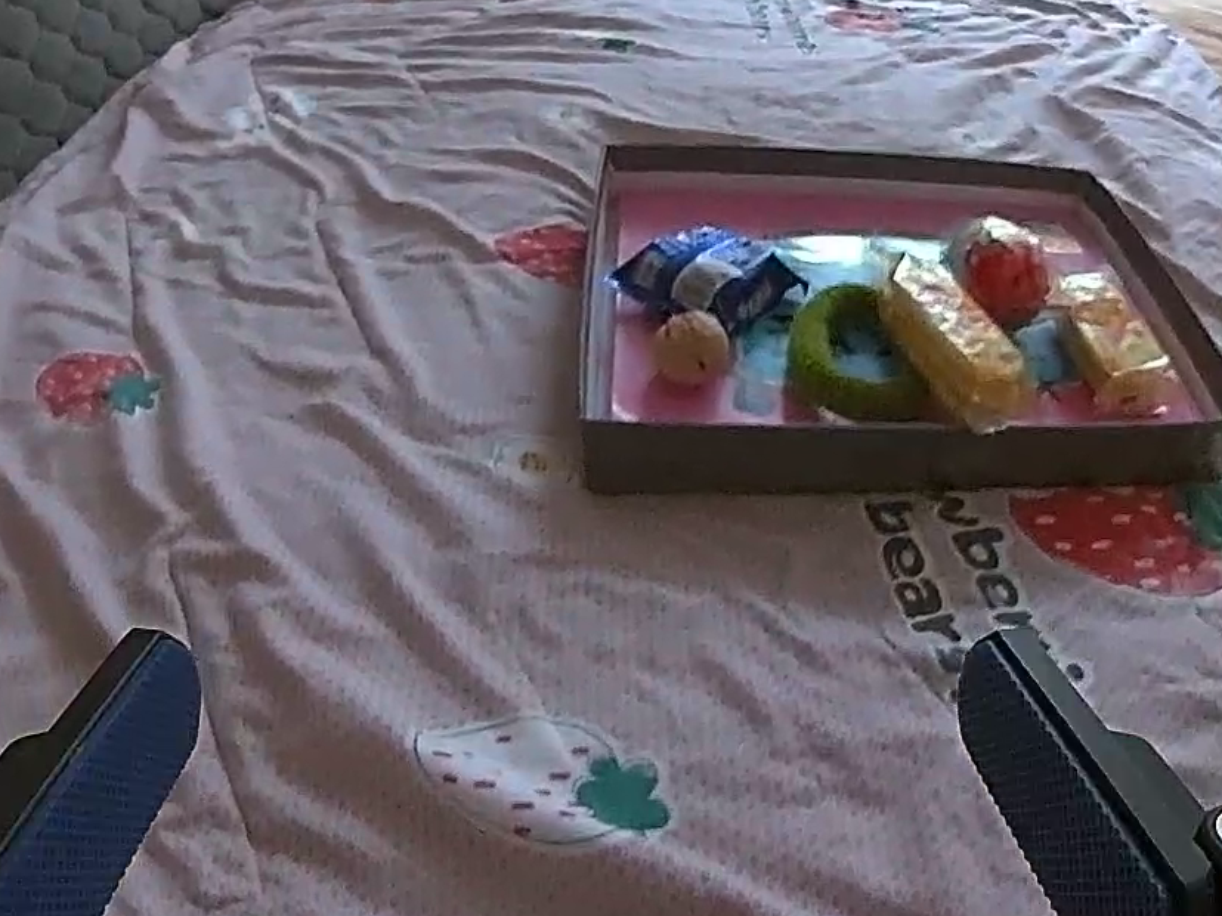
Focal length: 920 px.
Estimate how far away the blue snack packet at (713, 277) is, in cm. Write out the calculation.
Physical span ≈ 7.7 cm
Opposite edges: (631, 258), (785, 295)
Apparent span = √((785 - 631)² + (295 - 258)²) = 158 px
Depth = focal length · physical span / apparent span = 920 · 7.7 / 158 = 44.8 cm
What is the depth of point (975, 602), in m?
0.31
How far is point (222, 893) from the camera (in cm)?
22.0
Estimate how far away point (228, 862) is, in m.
0.23
